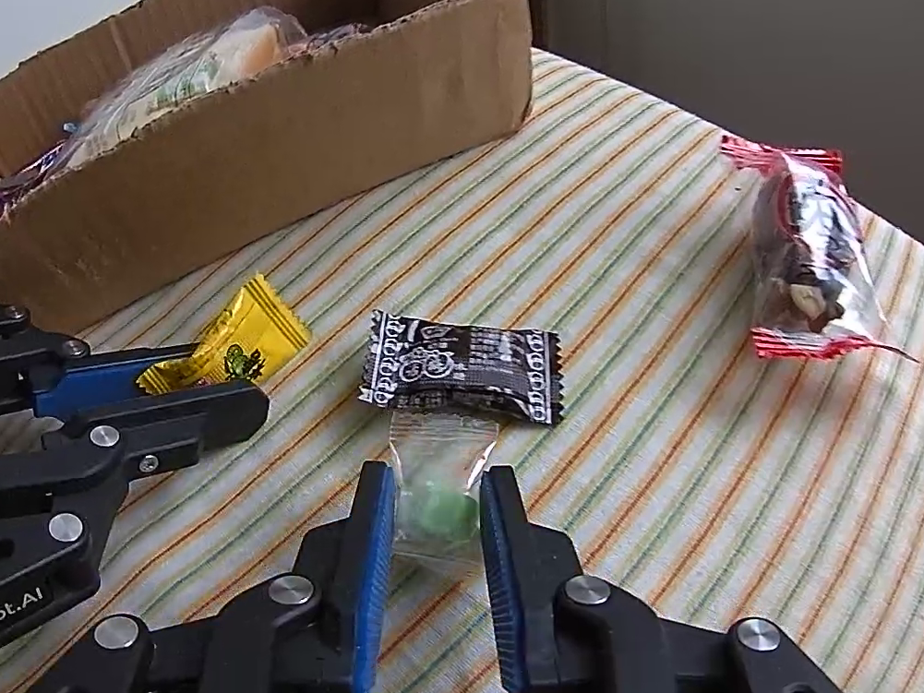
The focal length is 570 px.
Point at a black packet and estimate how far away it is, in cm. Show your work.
Pixel: (418, 364)
Endpoints: (366, 356), (560, 380)
Span in pixels = sqrt((560 - 366)^2 + (380 - 356)^2) = 195 px
True span ≈ 5.1 cm
Depth = focal length * true span / span in pixels = 570 * 5.1 / 195 = 14.9 cm
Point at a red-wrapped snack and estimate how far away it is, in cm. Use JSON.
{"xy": [813, 281], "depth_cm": 12.8}
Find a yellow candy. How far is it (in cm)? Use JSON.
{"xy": [254, 335], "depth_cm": 15.1}
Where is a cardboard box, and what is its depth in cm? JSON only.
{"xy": [331, 123], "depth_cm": 16.7}
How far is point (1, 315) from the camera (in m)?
0.131
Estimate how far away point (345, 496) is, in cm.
13.8
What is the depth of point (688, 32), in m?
0.519
